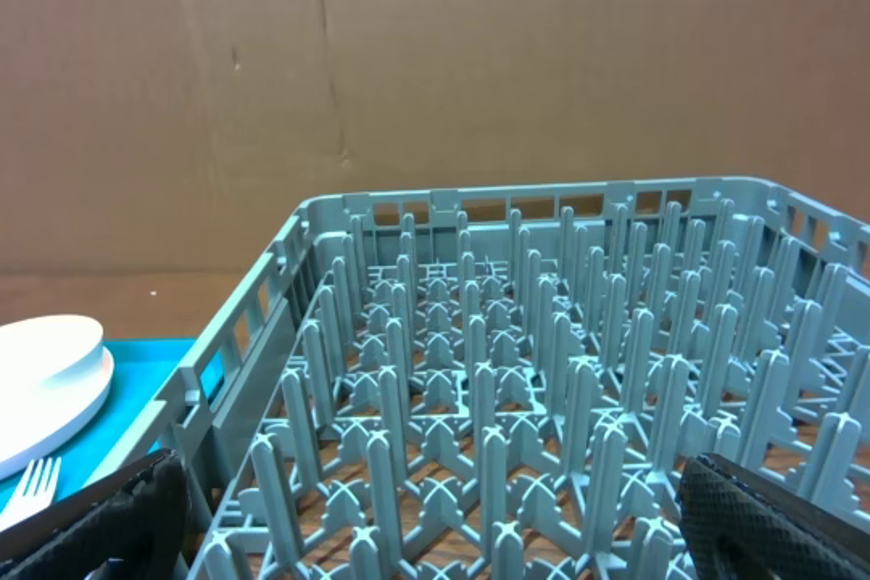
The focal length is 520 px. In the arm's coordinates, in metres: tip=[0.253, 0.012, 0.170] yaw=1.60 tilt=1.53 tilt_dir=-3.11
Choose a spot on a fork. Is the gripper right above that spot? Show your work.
Fork: pixel (31, 498)
Where the gripper would land: below the image
Gap right in the image ≈ -0.258 m
Gap up in the image ≈ 0.157 m
Image right, in the arm's axes = (cos(yaw), sin(yaw)) = (cos(1.60), sin(1.60)) = (-0.029, 1.000)
Image up, in the arm's axes = (-sin(yaw), cos(yaw)) = (-1.000, -0.029)
Move = gap right × image right + gap up × image up = -0.258 × (-0.029, 1.000) + 0.157 × (-1.000, -0.029) = (-0.150, -0.263) m
New position = tip + move = (0.253, 0.012) + (-0.150, -0.263) = (0.103, -0.251) m
Distance to move = √((-0.150)² + (-0.263)²) = 0.303 m
Lined up (within 0.02 m)? 0.303 ≥ 0.02, so no
